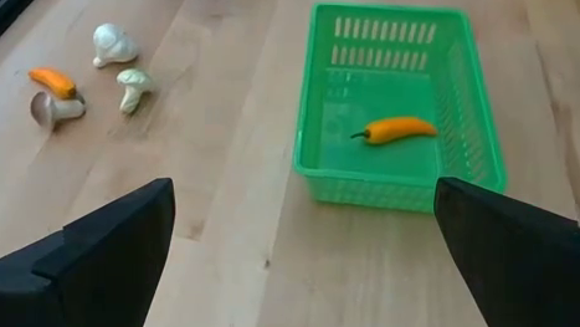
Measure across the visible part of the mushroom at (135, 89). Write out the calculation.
Real size: about 2.8 cm
Edge pixels: (134, 68), (137, 104)
Apparent size = sqrt((137 - 134)^2 + (104 - 68)^2) = 36 px
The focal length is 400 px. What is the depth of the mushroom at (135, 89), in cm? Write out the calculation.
Distance = focal length * real size / apparent size = 400 * 2.8 / 36 = 31.1 cm
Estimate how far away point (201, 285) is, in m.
0.238
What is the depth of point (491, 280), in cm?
8.4
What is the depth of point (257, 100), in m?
0.323
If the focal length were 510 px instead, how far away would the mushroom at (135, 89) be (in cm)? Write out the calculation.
Distance = focal length * real size / apparent size = 510 * 2.8 / 36 = 39.7 cm
